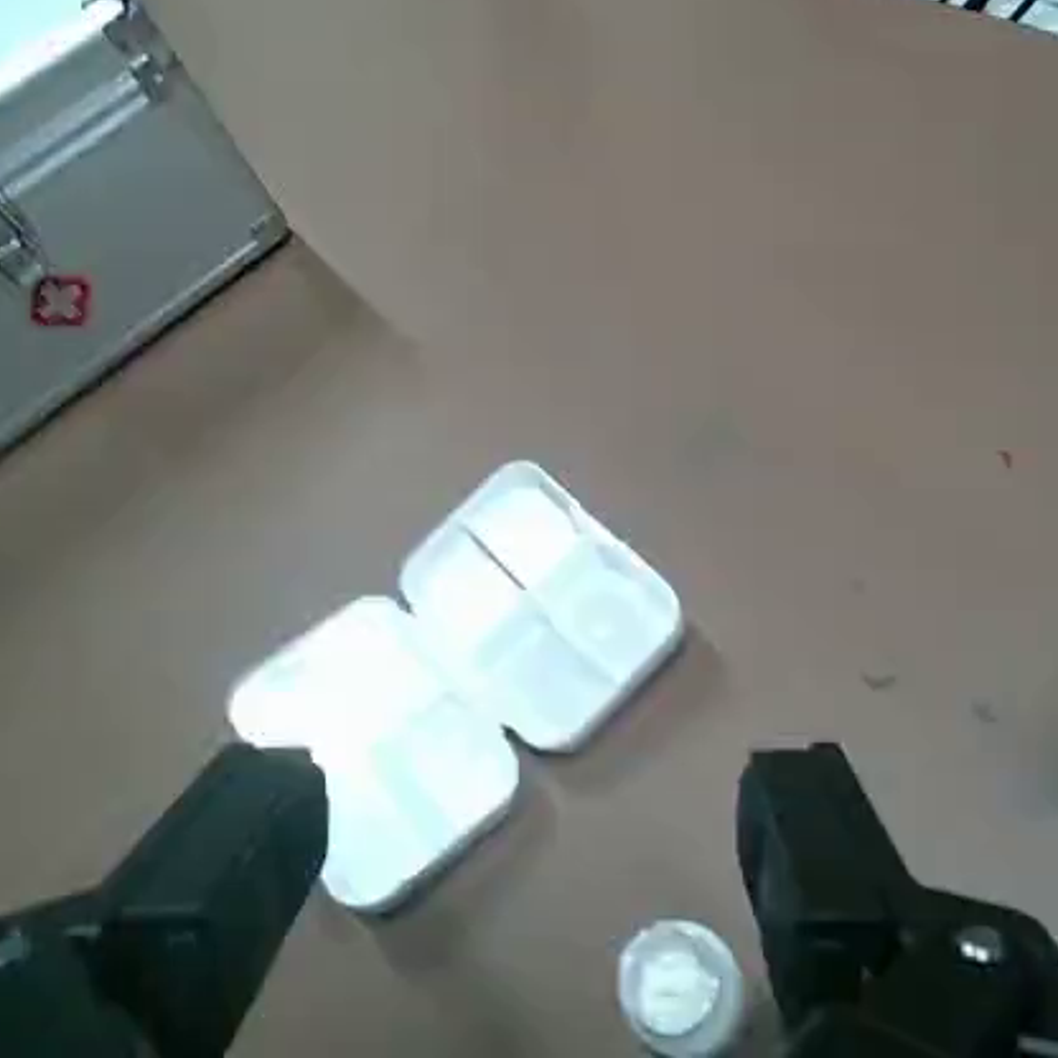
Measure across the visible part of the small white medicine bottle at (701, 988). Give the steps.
True span ≈ 3.4 cm
Endpoints: (619, 988), (746, 988)
Span in the image = 746 − 619 = 127 px
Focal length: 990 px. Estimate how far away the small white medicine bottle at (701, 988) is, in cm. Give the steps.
Distance from the camera = focal length × true span ÷ span in the image = 990 × 3.4 ÷ 127 = 26.5 cm
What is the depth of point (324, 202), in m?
0.594
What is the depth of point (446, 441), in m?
0.456
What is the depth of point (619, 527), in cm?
40.3
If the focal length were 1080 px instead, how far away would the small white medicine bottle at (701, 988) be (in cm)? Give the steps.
Distance from the camera = focal length × true span ÷ span in the image = 1080 × 3.4 ÷ 127 = 28.9 cm
